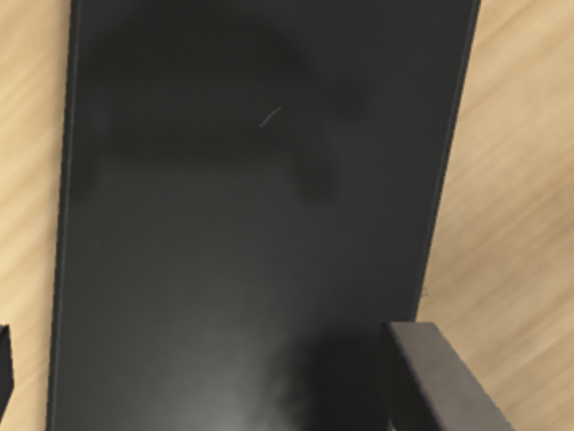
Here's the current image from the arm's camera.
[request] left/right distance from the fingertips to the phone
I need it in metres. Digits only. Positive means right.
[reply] +0.010
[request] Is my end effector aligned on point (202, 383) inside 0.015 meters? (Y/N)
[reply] N
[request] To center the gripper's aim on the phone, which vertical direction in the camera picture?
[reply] up
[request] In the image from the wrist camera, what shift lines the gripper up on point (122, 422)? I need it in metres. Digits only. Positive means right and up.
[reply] -0.014, -0.038
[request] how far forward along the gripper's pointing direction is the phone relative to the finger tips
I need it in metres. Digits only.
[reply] 0.037
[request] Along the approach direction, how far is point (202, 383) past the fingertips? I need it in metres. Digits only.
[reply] 0.038
